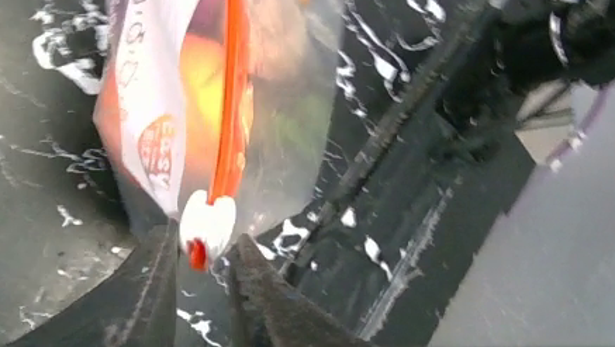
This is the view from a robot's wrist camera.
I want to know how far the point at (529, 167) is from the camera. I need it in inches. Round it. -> 22 inches.
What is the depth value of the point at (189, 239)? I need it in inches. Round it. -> 5 inches.
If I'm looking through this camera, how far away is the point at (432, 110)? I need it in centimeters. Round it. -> 51 centimeters.
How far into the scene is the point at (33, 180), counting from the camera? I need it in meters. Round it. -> 0.32 meters.
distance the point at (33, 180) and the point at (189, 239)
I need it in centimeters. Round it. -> 22 centimeters.
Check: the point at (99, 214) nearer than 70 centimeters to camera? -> Yes.
